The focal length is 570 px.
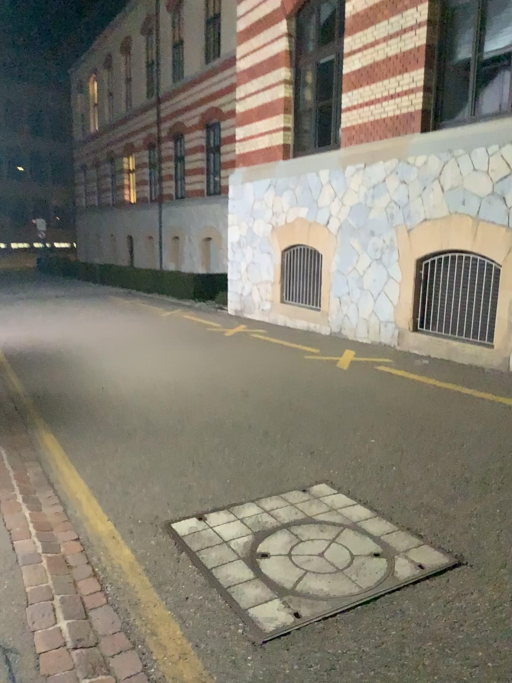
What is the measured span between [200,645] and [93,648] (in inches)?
15.6

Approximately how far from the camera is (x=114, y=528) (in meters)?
3.04

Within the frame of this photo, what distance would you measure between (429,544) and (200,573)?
1.15m

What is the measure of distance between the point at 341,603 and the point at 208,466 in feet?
5.47

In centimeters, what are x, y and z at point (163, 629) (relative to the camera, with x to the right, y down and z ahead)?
(-36, 116, 223)

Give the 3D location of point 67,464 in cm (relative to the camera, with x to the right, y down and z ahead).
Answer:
(-131, 91, 394)

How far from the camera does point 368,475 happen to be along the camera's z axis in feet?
12.1

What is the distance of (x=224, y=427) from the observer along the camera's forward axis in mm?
4676

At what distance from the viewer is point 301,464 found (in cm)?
389

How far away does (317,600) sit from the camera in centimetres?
238

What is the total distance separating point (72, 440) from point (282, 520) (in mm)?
2071

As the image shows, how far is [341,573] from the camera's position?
2.56 m

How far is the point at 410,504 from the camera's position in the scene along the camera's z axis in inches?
128

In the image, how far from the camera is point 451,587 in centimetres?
249

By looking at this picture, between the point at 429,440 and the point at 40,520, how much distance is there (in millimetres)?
2768

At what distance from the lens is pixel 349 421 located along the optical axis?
4.76 metres

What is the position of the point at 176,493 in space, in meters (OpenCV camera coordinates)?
(-0.48, 0.98, 3.46)
